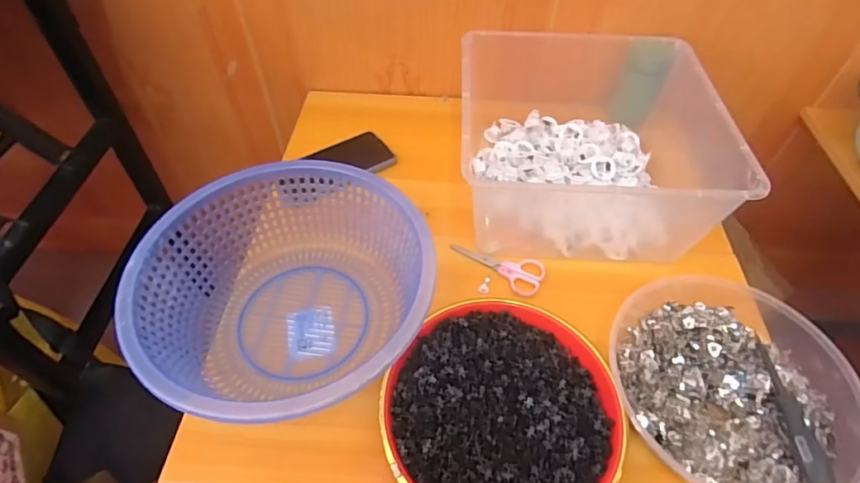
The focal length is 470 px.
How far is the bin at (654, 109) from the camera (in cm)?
61.5
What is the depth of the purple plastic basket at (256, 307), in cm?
48.4
